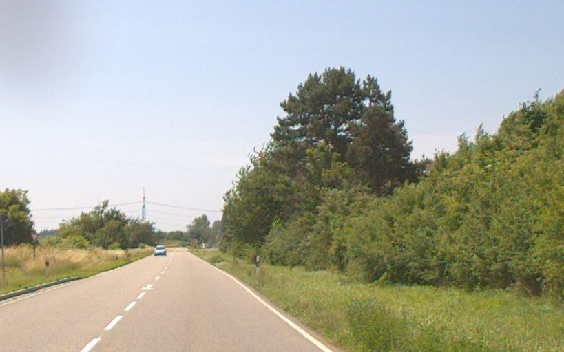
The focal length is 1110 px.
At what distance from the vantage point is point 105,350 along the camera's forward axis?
52.3 feet

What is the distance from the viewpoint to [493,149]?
1275 inches

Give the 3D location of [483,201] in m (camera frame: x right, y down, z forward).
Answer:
(5.09, 0.64, 28.55)

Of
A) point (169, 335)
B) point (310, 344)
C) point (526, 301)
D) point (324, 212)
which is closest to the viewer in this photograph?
point (310, 344)

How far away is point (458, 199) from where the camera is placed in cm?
3083

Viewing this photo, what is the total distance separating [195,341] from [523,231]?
31.9ft

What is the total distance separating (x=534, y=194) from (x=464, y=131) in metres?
13.9

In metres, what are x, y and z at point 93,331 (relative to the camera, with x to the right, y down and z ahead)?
(-3.36, 2.64, 19.58)

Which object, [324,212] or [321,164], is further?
[321,164]

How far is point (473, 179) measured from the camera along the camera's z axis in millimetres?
30390

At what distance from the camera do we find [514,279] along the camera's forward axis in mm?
26464

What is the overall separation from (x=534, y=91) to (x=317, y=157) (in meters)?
42.2

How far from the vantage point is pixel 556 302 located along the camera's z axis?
21891 mm

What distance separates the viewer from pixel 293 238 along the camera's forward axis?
245 feet

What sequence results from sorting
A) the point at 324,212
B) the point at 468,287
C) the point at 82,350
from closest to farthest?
the point at 82,350, the point at 468,287, the point at 324,212

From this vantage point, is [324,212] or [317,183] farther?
[317,183]

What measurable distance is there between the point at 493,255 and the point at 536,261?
18.4 feet

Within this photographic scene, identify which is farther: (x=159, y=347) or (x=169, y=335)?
(x=169, y=335)

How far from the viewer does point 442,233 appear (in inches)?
1205

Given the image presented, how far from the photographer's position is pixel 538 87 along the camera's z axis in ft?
110

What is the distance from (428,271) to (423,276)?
103 inches

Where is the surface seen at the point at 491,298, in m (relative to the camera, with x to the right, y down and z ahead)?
(4.44, 2.48, 23.83)

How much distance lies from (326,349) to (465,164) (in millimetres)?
15573
